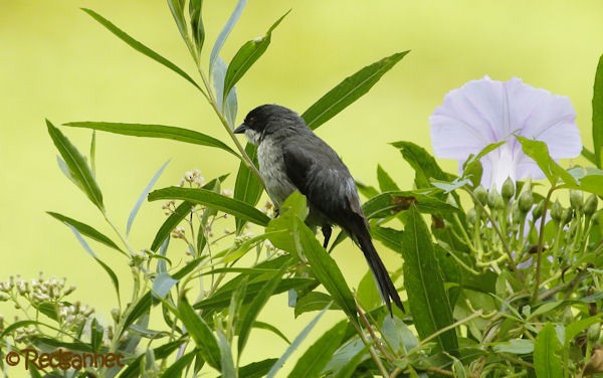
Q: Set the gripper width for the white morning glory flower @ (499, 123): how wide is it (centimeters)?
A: It measures about 8 centimeters.
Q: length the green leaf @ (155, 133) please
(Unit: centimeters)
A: Maybe 8 centimeters.
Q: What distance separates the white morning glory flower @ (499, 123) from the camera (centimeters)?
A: 71 centimeters.
